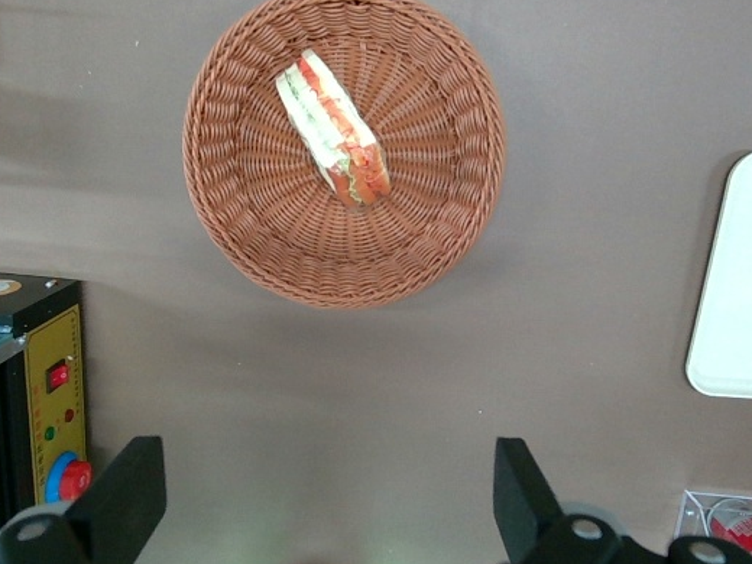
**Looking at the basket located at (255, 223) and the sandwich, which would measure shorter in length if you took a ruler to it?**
sandwich

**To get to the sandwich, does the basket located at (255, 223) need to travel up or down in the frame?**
up

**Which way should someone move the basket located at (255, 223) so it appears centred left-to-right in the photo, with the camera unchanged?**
right

